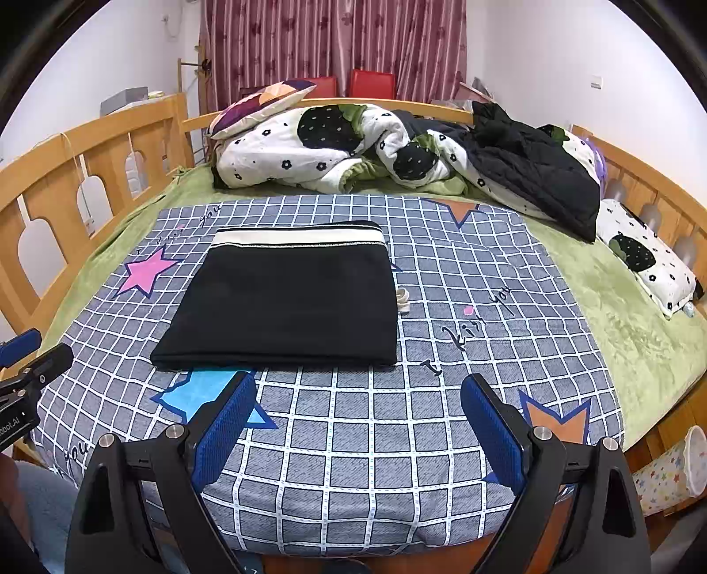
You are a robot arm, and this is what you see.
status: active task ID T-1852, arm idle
Need to know how much deeper the point at (152, 164) is than the pants at (287, 300).

35.9 centimeters

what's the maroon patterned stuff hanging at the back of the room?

curtains

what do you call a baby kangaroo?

a joey

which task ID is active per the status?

The active task ID is T-1852.

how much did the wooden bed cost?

can't tell from the photo

Depth of the point at (436, 436) from the viewer?

25.3 centimeters

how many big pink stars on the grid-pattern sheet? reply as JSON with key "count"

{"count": 1}

